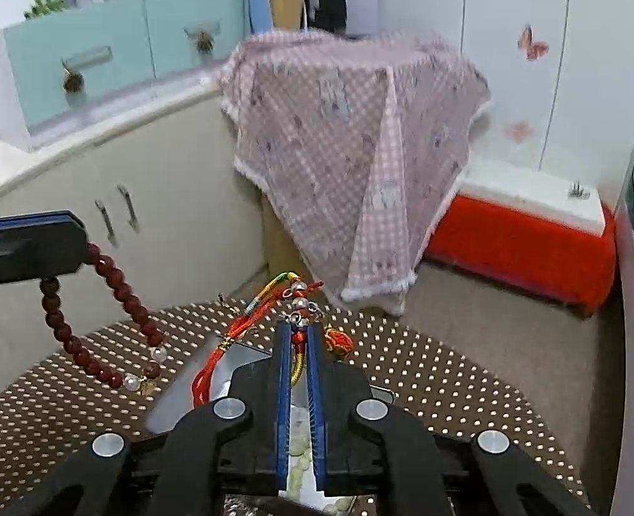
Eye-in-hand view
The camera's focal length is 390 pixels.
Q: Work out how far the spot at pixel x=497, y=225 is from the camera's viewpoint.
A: 122.1 centimeters
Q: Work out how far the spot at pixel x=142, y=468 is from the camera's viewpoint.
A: 6.4 centimeters
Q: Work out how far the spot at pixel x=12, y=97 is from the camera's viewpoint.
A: 59.9 centimeters
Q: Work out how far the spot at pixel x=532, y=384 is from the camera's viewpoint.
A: 104.6 centimeters
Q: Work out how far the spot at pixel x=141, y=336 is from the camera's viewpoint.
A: 36.0 centimeters
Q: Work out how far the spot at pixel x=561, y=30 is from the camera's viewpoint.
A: 100.7 centimeters
